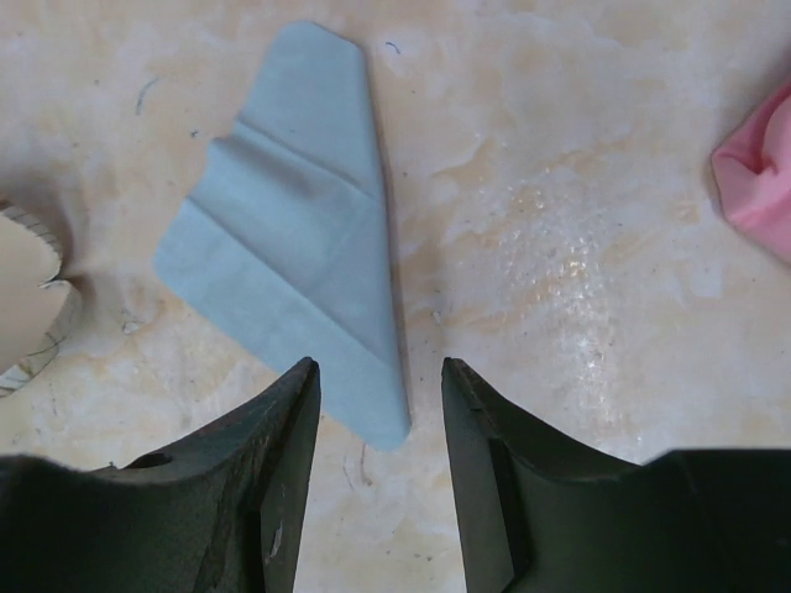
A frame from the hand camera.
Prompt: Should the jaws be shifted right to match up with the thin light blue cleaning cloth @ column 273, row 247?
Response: no

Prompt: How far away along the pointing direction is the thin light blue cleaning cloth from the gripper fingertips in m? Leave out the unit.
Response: 0.069

